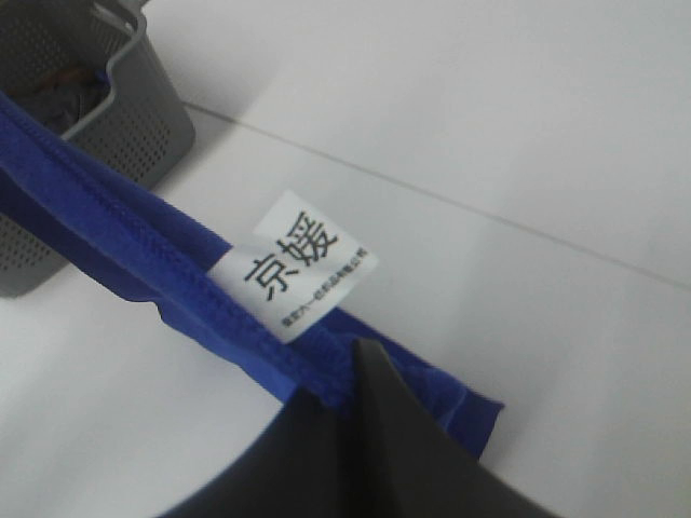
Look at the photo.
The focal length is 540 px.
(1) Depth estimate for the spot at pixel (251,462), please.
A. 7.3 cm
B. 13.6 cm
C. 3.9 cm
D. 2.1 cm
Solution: A.
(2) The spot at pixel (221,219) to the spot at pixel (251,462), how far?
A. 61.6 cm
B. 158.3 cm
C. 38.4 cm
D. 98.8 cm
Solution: A.
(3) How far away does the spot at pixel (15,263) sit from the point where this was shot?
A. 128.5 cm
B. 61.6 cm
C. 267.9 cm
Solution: B.
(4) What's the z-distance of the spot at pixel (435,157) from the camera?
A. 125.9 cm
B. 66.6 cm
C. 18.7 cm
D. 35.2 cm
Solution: B.
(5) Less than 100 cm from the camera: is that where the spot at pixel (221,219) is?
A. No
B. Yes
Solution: B.
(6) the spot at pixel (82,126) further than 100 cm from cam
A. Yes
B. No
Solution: B.
